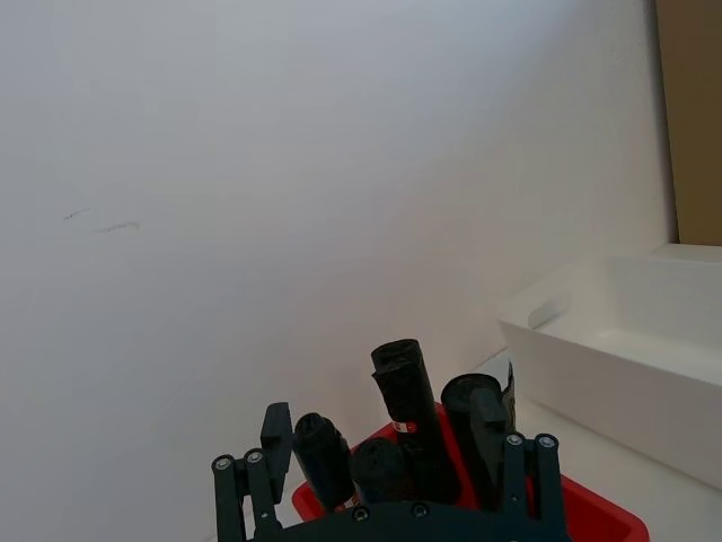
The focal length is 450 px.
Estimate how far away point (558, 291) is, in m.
0.577
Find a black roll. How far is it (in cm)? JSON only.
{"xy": [402, 378], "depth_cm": 40.4}
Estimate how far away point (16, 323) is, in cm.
39.0
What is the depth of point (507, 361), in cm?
62.4
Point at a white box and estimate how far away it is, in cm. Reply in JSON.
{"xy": [615, 338], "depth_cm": 59.2}
